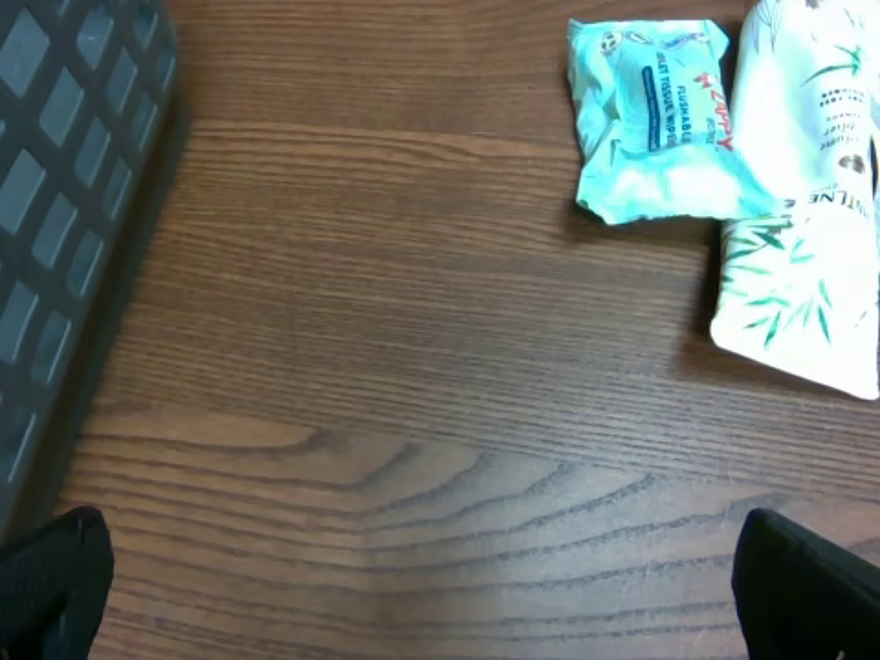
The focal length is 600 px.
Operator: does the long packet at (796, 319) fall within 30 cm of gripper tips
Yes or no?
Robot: Yes.
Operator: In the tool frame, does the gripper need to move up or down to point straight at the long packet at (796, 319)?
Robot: down
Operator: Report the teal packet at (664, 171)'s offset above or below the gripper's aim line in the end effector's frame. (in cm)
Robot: 2.3 up
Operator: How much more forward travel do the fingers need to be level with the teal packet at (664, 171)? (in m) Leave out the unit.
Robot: 0.183
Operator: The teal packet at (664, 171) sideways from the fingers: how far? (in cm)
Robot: 10.6 right
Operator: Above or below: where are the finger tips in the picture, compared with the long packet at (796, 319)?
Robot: Below.
